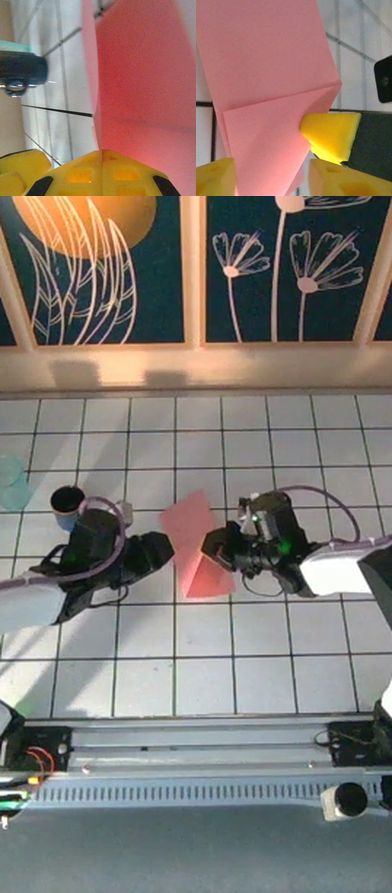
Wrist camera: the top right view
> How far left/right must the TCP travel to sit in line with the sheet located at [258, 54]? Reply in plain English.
0.9cm left, approximately.
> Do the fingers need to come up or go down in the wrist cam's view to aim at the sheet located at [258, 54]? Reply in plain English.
Go up.
